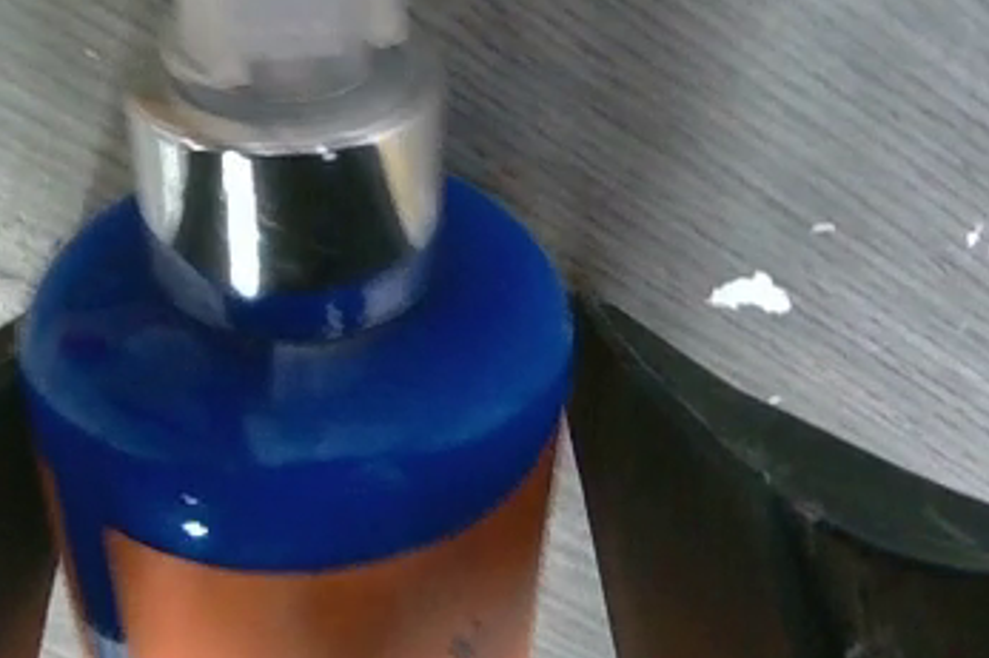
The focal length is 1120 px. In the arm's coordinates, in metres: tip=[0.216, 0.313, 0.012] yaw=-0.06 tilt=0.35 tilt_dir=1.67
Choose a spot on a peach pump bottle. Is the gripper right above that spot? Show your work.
Peach pump bottle: pixel (294, 360)
Going straight down, the gripper lands at: (324, 323)
Gap right in the picture ≈ 0.001 m
Gap up in the picture ≈ 0.024 m, ignoring height (the point only appears below the landing spot because of the viewpoint)
Picture right, in the arm's axes = (cos(yaw), sin(yaw)) = (cos(-0.06), sin(-0.06)) = (0.998, -0.060)
Picture up, in the arm's axes = (-sin(yaw), cos(yaw)) = (0.060, 0.998)
Move = gap right × picture right + gap up × picture up = 0.001 × (0.998, -0.060) + 0.024 × (0.060, 0.998) = (0.002, 0.024) m
Target = tip + move = (0.216, 0.313) + (0.002, 0.024) = (0.218, 0.337) m
Length of the move = √(0.002² + 0.024²) = 0.024 m
Lined up (within 0.02 m)? 0.024 ≥ 0.02, so no
